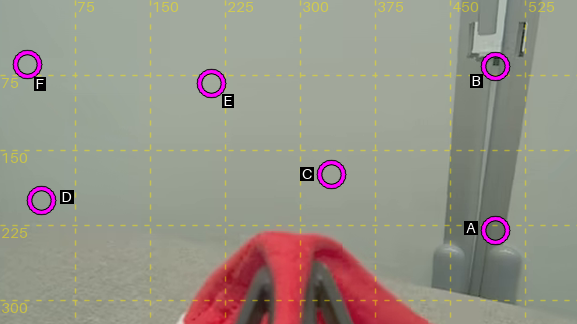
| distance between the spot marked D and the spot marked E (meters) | 0.489 |
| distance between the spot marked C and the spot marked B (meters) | 0.235 |
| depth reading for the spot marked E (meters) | 0.739 |
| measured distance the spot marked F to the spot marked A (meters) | 0.754 |
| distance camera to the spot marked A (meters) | 0.648 |
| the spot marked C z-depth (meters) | 0.709 |
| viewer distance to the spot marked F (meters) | 0.878 |
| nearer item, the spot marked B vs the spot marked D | spot marked B |
